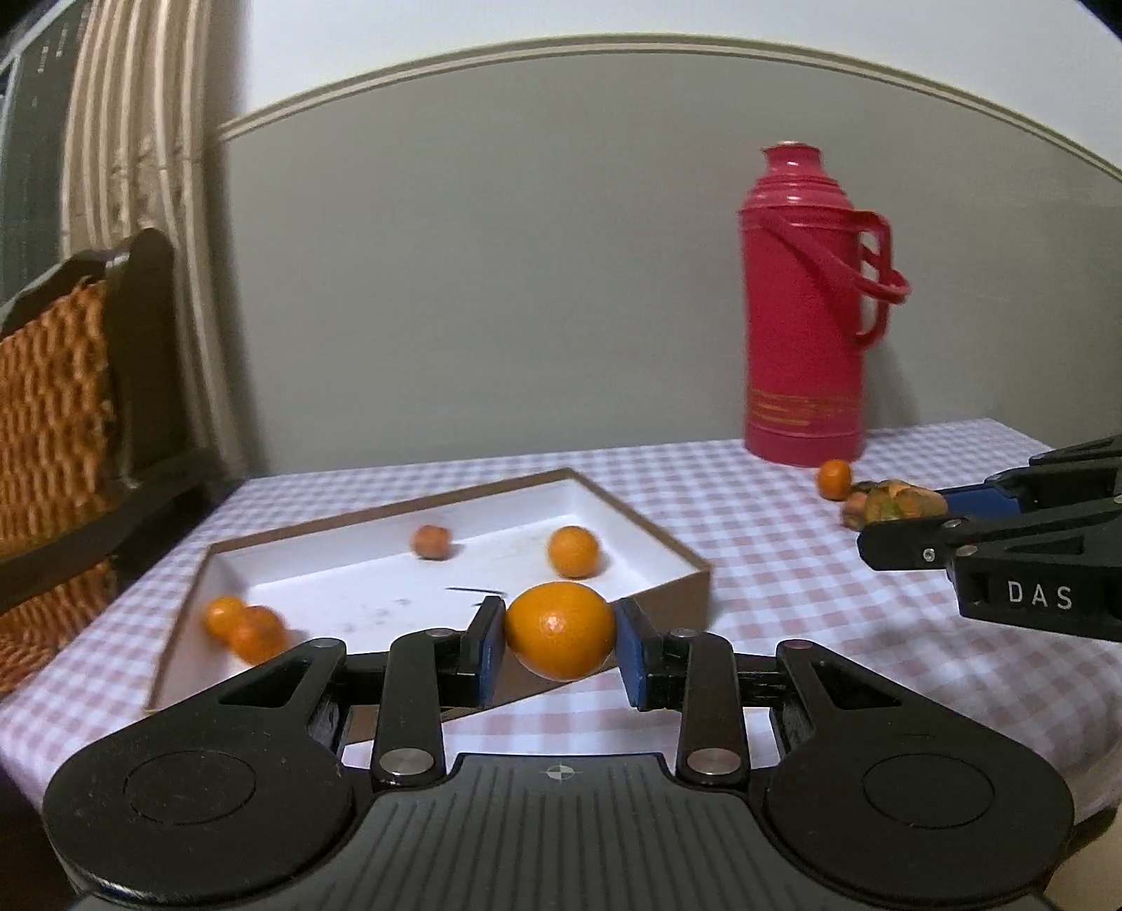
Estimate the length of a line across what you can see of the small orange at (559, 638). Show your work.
Physical size ≈ 2.9 cm
Opposite edges: (559, 581), (559, 681)
Size in pixels = 681 − 581 = 100 px
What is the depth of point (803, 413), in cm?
53.2
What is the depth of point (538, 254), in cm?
61.7
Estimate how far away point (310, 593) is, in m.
0.38
